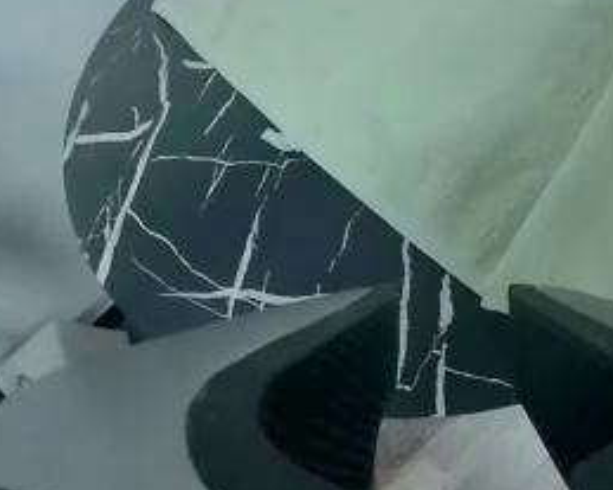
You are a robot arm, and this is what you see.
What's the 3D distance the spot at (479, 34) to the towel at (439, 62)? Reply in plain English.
approx 0.041 m

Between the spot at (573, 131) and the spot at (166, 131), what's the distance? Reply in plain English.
Best guess: 0.292 m.

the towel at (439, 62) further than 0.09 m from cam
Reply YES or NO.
YES

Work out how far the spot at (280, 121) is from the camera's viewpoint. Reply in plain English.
The depth is 0.241 m.

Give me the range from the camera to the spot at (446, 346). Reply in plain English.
Depth: 0.158 m.

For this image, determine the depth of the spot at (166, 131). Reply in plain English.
About 0.285 m.

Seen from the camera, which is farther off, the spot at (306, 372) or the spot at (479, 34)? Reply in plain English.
The farther one is the spot at (479, 34).

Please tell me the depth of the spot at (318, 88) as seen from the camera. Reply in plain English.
The depth is 0.238 m.

